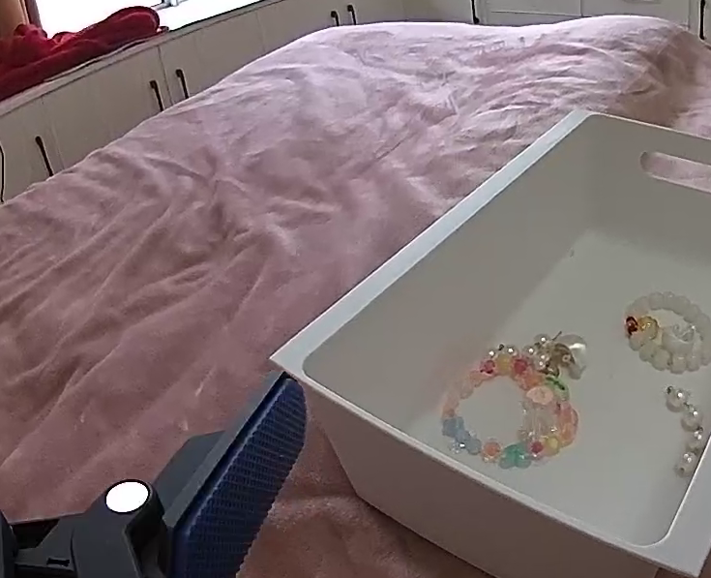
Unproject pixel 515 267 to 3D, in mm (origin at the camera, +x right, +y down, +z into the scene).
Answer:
(101, -13, 367)

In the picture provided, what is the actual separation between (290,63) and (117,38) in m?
0.64

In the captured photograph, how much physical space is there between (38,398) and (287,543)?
28.7 cm

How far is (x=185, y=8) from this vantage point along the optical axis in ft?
5.98

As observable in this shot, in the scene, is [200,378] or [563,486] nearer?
[563,486]

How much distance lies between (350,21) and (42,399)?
5.874ft

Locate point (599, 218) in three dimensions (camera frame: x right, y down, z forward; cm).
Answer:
(18.8, -5.3, 43.0)

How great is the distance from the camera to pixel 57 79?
124.5 centimetres

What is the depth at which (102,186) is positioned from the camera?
0.78m

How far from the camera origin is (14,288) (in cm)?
60.0

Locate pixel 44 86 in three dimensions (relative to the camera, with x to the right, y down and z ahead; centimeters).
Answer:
(-77.4, -43.5, 122.5)

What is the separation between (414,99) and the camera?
30.13 inches

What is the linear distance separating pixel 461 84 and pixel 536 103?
215 millimetres

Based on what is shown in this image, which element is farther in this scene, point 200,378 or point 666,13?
point 666,13

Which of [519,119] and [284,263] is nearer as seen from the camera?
[284,263]

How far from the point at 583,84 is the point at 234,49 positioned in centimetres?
127.5

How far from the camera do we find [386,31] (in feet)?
3.48

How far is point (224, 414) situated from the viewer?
34.0cm

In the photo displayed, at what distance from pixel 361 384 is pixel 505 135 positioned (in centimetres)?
33.0

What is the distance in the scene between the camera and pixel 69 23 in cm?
175.4

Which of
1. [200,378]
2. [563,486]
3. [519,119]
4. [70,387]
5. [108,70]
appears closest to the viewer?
[563,486]

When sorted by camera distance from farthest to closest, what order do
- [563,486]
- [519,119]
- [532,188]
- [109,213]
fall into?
[109,213], [519,119], [532,188], [563,486]

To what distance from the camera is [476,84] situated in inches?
28.85
